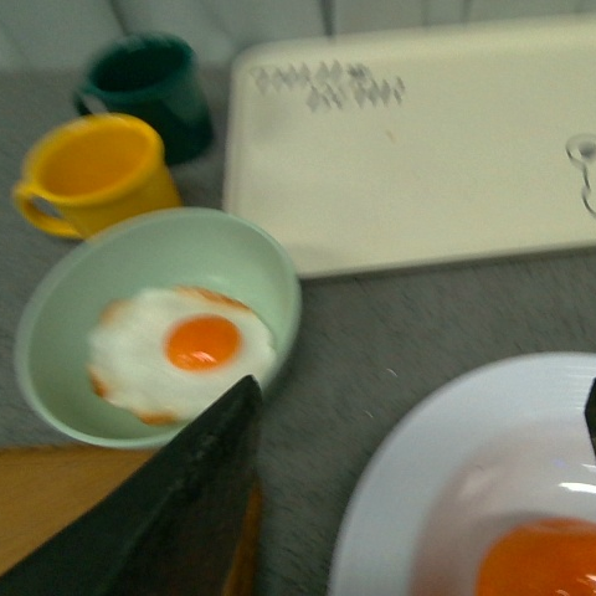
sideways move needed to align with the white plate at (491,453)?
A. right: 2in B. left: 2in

A

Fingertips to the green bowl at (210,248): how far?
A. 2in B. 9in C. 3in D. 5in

B

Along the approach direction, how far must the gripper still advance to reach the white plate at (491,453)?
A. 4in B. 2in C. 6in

A

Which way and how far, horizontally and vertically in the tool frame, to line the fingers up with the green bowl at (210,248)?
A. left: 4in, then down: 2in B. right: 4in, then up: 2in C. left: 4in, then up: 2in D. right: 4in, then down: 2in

A

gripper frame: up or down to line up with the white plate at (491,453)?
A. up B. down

B

